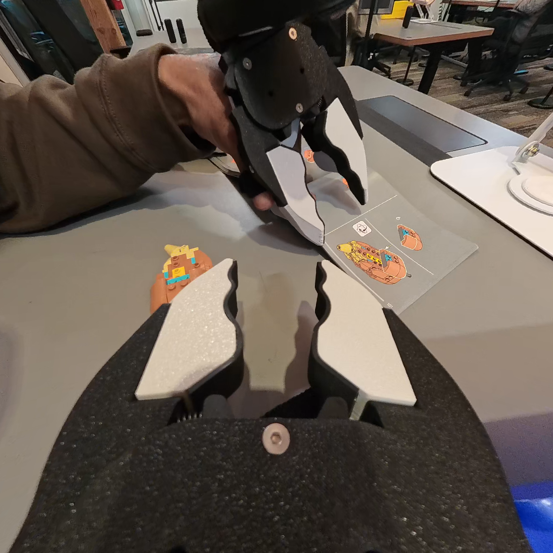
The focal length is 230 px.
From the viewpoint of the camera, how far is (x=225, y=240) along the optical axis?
0.828 ft

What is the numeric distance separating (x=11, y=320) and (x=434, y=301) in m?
0.365

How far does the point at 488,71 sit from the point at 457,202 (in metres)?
4.325

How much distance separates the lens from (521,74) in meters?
3.230

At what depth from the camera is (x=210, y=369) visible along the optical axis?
0.068 metres

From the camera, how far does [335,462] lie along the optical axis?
4.7 cm

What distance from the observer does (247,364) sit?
171 mm

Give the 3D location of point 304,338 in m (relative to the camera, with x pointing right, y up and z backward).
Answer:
(0.022, -0.048, -0.181)

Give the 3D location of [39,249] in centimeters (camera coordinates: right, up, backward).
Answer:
(-26.1, 2.9, -25.5)

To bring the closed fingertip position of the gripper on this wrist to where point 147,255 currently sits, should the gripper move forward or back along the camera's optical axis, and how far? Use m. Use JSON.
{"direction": "forward", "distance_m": 0.098}

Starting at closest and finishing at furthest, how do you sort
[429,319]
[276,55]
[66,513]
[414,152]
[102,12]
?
[66,513], [276,55], [429,319], [414,152], [102,12]

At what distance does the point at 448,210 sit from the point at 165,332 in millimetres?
316

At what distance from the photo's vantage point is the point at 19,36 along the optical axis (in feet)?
3.600

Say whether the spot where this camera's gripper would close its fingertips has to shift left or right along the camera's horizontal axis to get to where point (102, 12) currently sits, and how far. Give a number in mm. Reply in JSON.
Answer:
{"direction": "left", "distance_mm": 1393}

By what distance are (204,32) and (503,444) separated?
32.1 cm

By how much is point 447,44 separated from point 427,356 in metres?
2.727

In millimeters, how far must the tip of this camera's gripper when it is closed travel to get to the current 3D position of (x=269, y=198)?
81

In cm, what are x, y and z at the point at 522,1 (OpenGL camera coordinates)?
(240.3, 268.7, -226.5)

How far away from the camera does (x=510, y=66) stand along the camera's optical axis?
2705 millimetres

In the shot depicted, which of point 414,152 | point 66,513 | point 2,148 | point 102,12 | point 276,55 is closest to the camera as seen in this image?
point 66,513

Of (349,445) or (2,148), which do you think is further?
(2,148)

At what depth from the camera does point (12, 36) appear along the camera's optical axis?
1.093m

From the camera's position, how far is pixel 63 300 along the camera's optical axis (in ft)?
0.697

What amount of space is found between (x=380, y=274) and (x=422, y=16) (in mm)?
3338

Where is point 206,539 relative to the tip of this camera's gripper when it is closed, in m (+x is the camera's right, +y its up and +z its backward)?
(-0.011, -0.051, 0.107)

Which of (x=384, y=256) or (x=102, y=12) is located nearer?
(x=384, y=256)

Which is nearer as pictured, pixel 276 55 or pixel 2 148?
pixel 276 55
